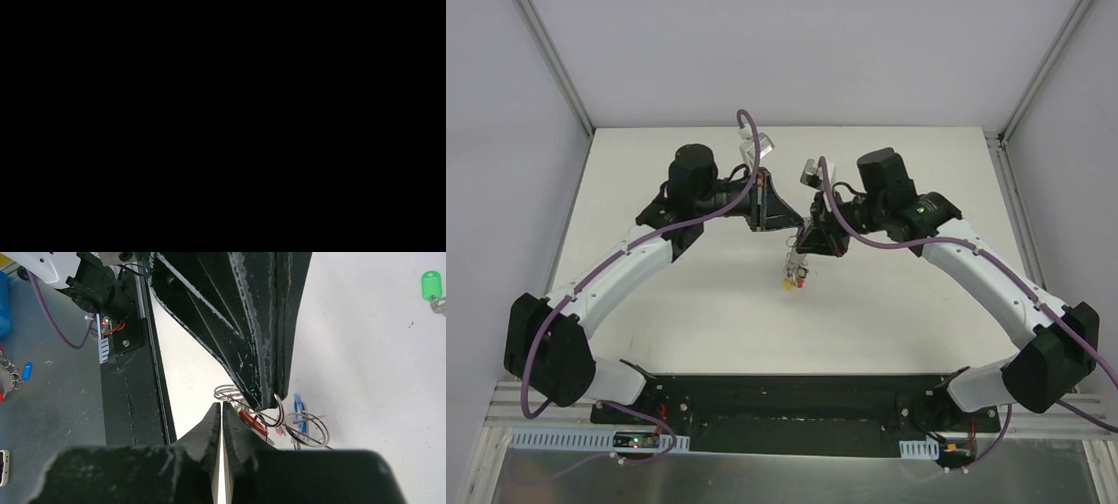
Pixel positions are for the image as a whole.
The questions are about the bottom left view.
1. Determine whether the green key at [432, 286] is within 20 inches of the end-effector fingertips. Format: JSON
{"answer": true}
